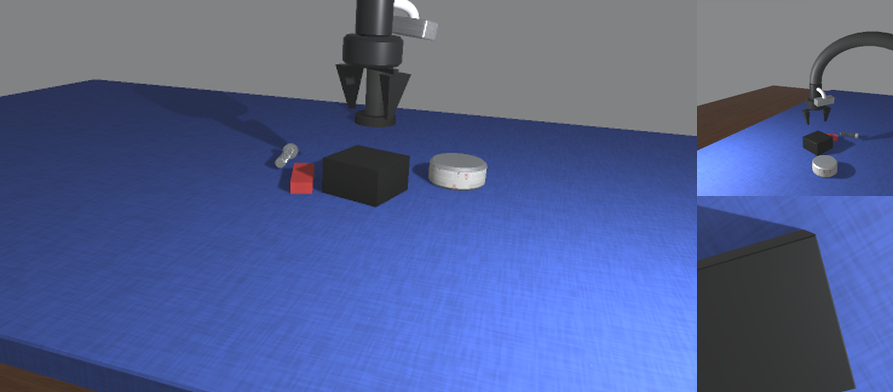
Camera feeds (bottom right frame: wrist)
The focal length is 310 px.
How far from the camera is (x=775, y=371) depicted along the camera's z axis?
17.4cm

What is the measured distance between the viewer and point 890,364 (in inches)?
9.35

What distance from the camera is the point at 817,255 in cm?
16.0

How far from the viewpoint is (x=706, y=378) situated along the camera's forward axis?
0.171 m

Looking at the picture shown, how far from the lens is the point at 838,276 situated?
217mm

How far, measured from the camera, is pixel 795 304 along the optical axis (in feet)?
0.541

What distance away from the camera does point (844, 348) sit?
0.174 metres
